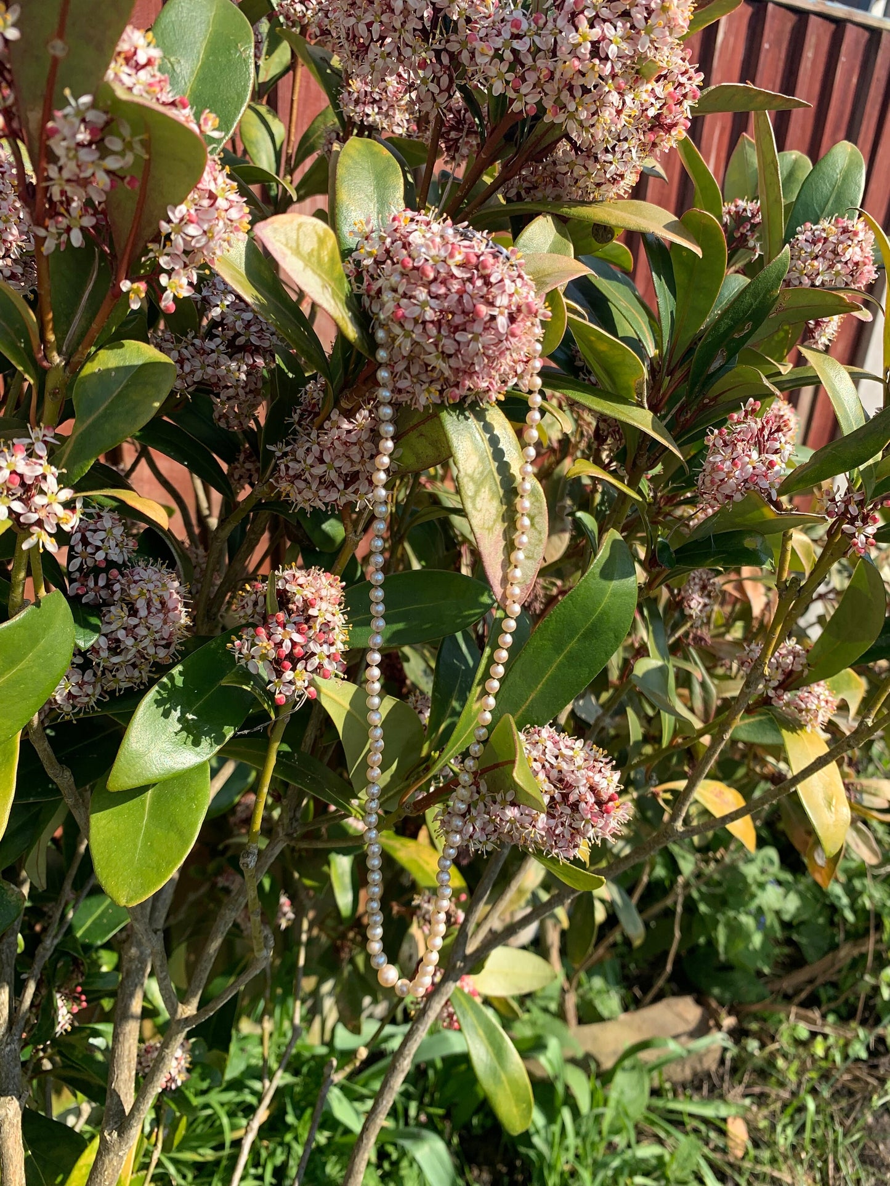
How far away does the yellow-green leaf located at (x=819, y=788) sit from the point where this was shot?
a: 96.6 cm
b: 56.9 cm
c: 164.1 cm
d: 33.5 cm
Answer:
b
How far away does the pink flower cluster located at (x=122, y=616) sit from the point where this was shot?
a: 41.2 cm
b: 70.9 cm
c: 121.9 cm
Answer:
a
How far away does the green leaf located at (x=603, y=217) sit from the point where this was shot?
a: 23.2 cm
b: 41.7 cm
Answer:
b
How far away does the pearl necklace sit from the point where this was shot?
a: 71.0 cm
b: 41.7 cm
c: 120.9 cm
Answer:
b
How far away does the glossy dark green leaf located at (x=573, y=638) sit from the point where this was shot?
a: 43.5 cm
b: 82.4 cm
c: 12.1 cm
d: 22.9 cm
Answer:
a
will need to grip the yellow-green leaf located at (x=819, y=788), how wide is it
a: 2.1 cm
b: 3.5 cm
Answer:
a
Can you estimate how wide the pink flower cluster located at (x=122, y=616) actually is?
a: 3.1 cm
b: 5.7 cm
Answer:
b
